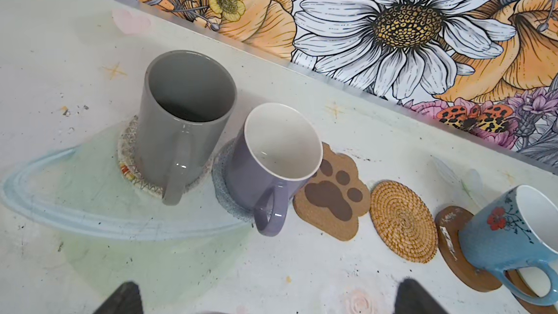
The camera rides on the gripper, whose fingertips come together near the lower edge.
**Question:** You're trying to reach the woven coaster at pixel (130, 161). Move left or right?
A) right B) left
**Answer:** B

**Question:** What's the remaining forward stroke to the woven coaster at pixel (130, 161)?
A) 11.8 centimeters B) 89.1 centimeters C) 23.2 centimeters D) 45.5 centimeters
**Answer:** C

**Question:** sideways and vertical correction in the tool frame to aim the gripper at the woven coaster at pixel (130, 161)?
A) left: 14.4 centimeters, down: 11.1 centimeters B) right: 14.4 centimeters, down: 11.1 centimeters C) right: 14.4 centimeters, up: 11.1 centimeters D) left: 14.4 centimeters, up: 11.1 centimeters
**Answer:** A

